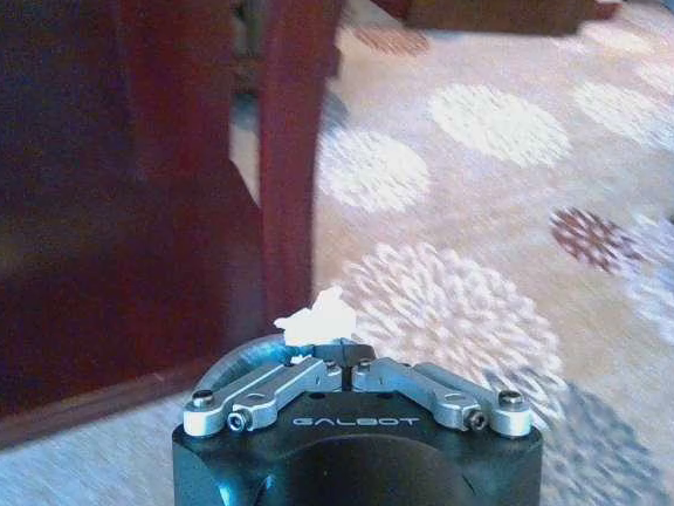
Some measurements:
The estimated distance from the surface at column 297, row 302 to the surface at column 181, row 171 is 40.2cm.
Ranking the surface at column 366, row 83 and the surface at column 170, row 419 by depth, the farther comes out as the surface at column 366, row 83.
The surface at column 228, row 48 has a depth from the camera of 76.2cm.
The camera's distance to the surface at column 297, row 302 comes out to 65.6cm.
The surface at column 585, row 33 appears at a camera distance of 219.6cm.
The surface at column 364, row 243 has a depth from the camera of 96.3cm.
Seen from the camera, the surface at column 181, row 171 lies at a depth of 87.7cm.
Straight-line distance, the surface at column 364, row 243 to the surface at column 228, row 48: 45.2cm.
